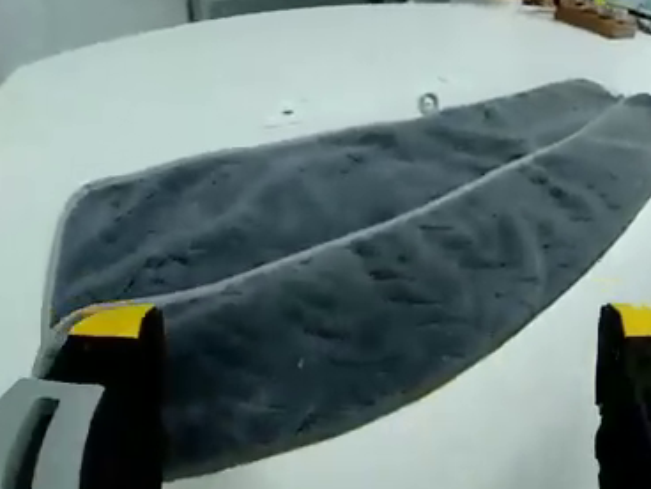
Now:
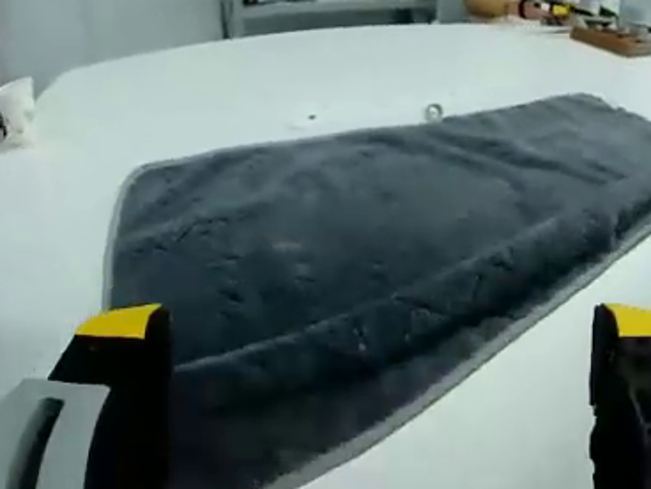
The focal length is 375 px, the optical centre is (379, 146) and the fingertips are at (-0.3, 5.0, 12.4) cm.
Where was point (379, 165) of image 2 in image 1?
[372, 173]
